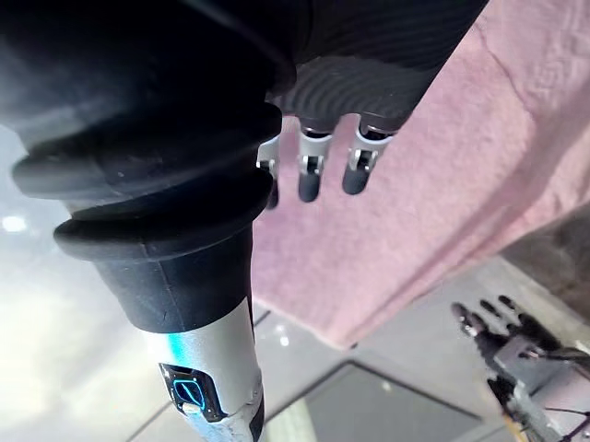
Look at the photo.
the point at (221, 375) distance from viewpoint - 8 cm
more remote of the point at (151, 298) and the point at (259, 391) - The point at (259, 391)
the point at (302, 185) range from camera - 20 cm
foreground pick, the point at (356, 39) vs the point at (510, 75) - The point at (356, 39)
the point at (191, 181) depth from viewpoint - 5 cm
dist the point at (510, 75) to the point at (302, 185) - 26 cm
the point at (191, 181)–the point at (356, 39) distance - 5 cm
